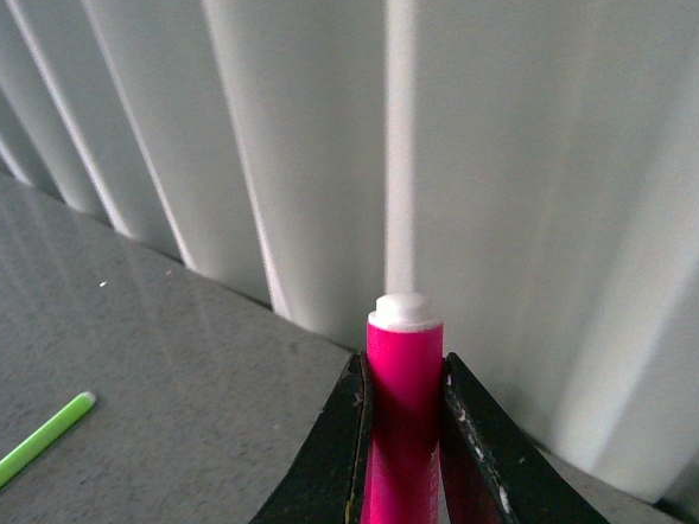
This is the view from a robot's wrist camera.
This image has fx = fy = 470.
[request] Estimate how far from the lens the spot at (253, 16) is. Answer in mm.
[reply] 300
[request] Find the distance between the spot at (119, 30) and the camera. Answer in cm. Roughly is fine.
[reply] 39
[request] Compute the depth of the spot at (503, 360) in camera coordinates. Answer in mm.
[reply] 411
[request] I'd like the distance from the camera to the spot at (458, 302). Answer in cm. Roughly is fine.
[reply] 36
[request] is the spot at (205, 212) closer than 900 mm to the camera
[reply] Yep.
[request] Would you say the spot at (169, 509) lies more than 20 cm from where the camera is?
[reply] Yep.
